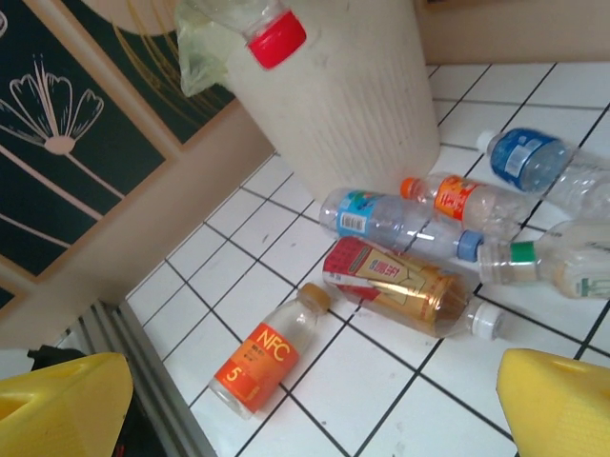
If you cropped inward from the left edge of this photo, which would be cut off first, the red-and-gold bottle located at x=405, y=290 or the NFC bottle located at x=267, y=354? the NFC bottle
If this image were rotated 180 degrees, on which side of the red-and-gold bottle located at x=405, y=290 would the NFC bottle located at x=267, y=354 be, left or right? right
